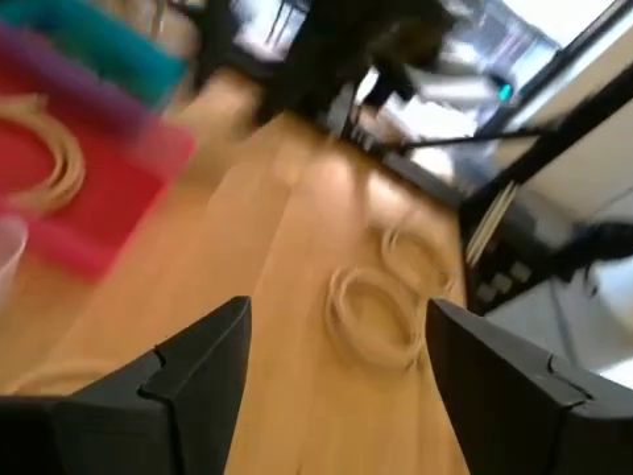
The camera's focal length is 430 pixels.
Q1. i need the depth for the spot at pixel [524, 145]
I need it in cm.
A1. 74.4 cm

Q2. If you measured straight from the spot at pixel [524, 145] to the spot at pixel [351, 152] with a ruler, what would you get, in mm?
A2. 294 mm

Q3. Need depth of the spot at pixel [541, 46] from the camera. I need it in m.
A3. 3.247 m

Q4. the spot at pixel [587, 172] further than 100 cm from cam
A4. yes

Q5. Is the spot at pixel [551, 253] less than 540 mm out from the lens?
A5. no

